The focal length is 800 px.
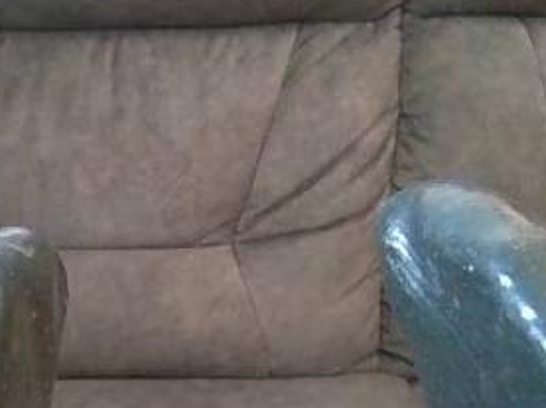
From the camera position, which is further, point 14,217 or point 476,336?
point 14,217

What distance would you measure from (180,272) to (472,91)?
0.296 meters

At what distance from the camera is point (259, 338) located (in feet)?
2.306

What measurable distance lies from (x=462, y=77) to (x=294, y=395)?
31.0cm

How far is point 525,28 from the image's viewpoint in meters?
0.735

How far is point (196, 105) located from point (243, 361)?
0.748 feet

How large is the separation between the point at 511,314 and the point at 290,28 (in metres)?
0.664

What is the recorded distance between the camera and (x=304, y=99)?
710 mm

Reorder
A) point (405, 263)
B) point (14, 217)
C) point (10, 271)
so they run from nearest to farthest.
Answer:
point (10, 271) → point (405, 263) → point (14, 217)

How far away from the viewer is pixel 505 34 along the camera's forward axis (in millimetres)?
734

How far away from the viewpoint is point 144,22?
2.246ft

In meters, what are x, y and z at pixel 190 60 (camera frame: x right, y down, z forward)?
(-0.073, -0.124, 0.690)

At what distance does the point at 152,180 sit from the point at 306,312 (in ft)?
0.591

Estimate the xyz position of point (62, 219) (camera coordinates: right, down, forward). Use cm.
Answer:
(-18.1, 1.1, 66.4)

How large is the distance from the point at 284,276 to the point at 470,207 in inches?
24.61

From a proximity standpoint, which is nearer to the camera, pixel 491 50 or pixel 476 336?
pixel 476 336

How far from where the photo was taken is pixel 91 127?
2.192 feet

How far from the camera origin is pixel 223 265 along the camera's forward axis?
69.8 cm

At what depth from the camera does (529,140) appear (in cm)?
73.0

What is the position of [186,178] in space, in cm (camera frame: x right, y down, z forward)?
(-7.6, -2.3, 68.5)

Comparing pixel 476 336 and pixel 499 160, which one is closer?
pixel 476 336

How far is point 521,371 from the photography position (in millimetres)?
69

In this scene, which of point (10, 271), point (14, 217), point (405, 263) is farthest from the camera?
point (14, 217)
